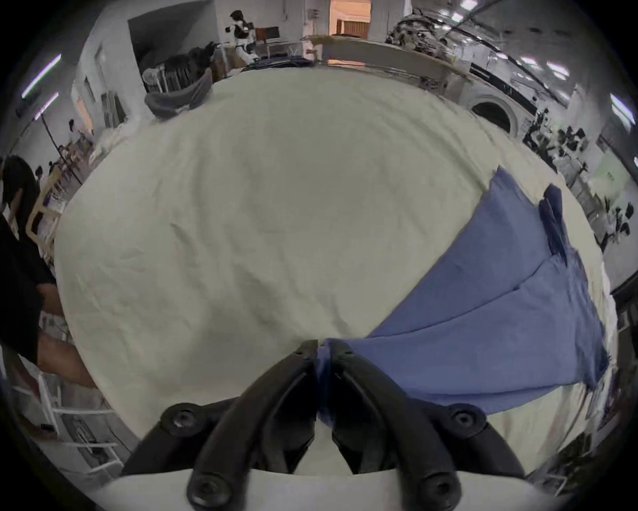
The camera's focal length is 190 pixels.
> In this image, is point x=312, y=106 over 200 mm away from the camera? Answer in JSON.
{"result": true}
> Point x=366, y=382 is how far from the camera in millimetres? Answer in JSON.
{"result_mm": 68}
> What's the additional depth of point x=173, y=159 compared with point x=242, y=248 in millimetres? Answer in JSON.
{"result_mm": 53}
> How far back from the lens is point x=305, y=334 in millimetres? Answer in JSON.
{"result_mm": 118}
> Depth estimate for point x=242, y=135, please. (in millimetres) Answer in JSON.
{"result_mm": 213}
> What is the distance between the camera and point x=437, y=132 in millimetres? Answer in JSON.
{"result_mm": 260}
